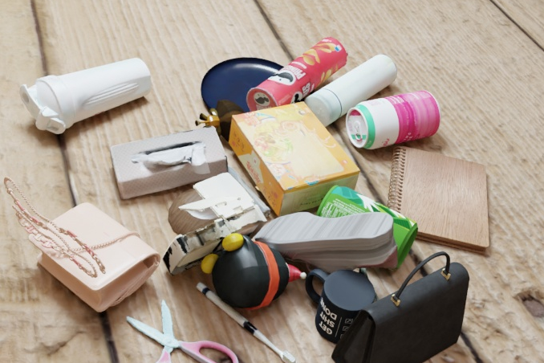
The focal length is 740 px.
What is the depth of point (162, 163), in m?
1.16
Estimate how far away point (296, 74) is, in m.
1.35
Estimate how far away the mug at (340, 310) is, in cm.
103.1
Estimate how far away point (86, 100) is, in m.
1.25
